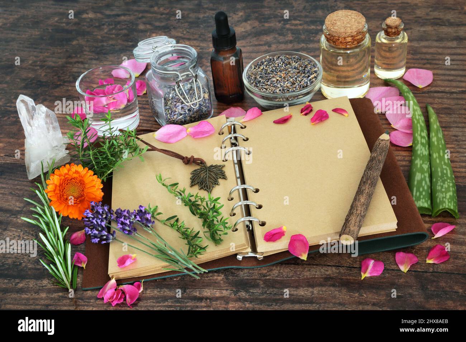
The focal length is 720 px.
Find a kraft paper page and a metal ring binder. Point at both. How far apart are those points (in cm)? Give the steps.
Kraft paper page: pixel (155, 193), depth: about 74.9 cm
Metal ring binder: pixel (241, 187), depth: about 72.7 cm
Gap across the image: about 9.0 cm
Depth gap = 74.9 - 72.7 = 2.2 cm
Total distance = sqrt(gap across the image^2 + depth gap^2) = sqrt(9.0^2 + 2.2^2) = 9.3 cm
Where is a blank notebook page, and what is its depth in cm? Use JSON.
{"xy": [309, 175], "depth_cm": 74.0}
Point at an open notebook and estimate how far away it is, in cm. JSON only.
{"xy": [271, 169], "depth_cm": 75.3}
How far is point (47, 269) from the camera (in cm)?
72.0
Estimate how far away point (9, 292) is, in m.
0.701
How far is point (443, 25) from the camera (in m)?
0.947
